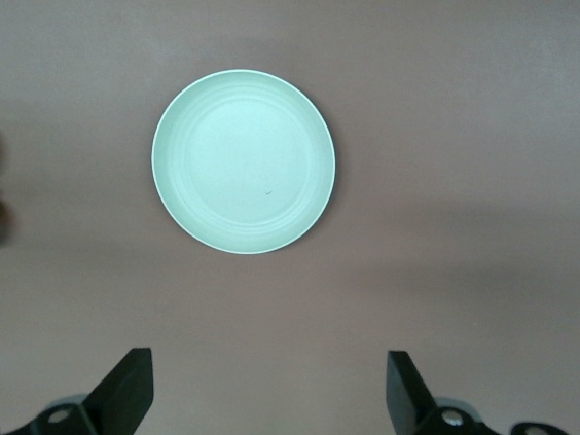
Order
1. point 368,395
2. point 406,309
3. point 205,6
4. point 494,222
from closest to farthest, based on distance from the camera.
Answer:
point 205,6 < point 494,222 < point 406,309 < point 368,395

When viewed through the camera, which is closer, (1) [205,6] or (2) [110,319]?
(1) [205,6]

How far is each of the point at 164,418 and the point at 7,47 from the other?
1.830 feet

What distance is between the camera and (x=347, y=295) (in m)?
0.55

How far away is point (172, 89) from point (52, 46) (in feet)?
0.52

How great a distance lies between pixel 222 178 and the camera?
0.51 m

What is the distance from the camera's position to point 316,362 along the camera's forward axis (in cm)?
57.4

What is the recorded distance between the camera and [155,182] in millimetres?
505

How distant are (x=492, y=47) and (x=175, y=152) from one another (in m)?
0.40

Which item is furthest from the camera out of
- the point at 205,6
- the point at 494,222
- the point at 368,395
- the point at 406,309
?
the point at 368,395

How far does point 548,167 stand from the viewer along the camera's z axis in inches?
19.10

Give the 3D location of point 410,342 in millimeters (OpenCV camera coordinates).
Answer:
(170, 176, 555)

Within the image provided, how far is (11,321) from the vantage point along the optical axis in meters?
0.60

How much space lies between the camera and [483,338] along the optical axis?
545 mm

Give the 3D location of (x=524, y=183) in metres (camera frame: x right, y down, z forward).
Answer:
(0.297, -0.043, 0.492)

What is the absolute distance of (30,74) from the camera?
50.7 cm

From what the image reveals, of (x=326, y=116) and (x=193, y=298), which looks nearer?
(x=326, y=116)

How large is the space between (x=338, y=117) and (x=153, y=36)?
0.810 feet

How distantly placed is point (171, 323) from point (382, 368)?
1.016 ft

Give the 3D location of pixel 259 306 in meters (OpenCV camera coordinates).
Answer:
(-0.042, 0.125, 0.560)

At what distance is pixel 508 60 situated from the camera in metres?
0.46

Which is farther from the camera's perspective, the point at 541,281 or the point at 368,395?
the point at 368,395

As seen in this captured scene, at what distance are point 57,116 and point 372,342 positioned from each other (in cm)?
52.1
